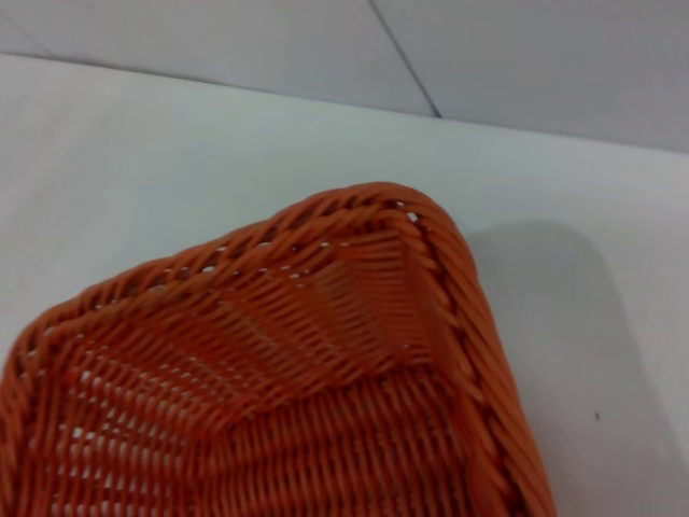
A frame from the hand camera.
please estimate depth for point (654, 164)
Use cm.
30.9 centimetres
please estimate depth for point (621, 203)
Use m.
0.307 metres
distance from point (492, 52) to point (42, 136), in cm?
38.5 centimetres
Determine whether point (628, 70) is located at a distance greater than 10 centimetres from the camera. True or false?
True
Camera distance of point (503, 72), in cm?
30.0 centimetres
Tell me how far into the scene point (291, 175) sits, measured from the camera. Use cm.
39.0 centimetres
